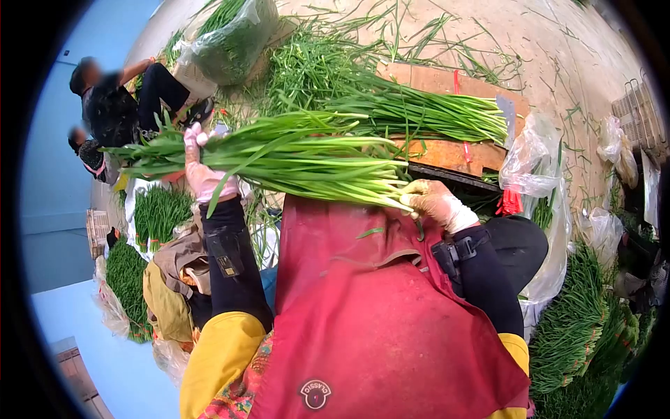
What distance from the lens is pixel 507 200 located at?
466mm

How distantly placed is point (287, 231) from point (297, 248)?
0.04 m

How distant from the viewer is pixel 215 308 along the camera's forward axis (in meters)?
0.29

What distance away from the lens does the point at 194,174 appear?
245 mm

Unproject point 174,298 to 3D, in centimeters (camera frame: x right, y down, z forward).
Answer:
(-66.7, 33.7, 56.3)

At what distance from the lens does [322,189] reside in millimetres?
333

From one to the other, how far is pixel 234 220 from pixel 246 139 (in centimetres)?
12.3

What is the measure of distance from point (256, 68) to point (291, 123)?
0.98 meters

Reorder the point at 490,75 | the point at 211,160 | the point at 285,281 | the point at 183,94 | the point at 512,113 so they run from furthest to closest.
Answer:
the point at 183,94 > the point at 490,75 > the point at 512,113 > the point at 285,281 > the point at 211,160

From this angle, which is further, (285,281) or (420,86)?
(420,86)

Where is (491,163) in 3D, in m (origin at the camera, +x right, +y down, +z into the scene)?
(0.389, -0.125, 0.481)

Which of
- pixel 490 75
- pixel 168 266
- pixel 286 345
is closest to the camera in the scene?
pixel 286 345

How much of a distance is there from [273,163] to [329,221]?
15.4 cm

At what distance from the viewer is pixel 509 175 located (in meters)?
0.43

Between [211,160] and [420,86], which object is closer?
[211,160]

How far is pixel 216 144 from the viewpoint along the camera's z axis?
0.25m

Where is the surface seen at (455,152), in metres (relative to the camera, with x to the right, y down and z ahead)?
(0.282, -0.150, 0.502)

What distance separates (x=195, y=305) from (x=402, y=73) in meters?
1.10

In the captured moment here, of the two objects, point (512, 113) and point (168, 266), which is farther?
point (168, 266)

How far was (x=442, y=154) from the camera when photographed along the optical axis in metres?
0.51

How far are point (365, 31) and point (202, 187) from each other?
1058mm

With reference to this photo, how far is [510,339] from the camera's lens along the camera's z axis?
0.18 meters

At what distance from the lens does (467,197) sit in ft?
2.13
